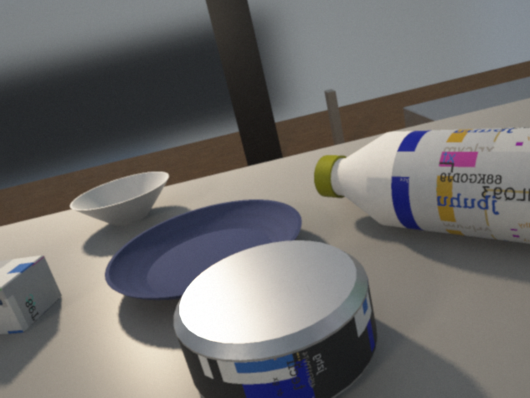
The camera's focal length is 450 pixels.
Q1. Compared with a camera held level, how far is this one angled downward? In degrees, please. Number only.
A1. 20

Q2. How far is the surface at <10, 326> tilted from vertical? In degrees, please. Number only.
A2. 0

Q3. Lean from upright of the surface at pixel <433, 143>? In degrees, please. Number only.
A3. 66

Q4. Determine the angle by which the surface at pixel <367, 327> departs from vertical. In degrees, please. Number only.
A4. 0

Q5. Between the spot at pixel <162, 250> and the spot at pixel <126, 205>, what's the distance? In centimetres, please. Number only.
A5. 8

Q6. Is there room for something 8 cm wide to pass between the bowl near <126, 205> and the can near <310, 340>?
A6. yes

